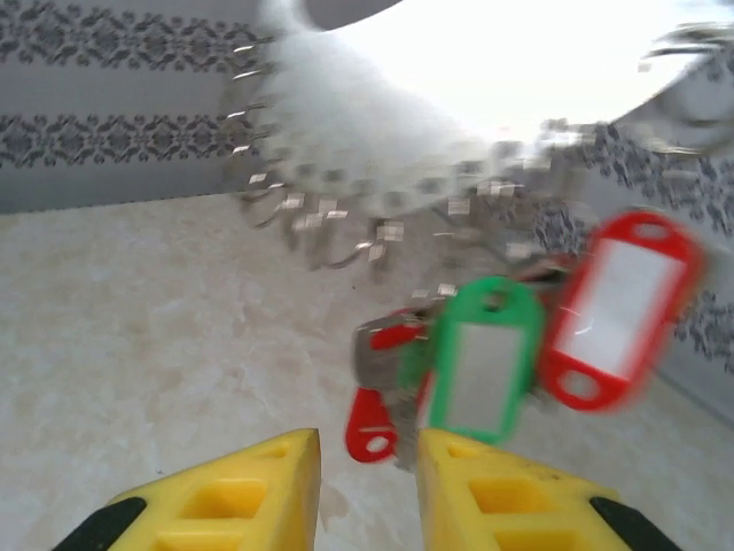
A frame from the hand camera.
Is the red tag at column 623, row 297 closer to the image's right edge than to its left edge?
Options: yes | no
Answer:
yes
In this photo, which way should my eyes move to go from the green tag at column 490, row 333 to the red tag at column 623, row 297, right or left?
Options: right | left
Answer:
right
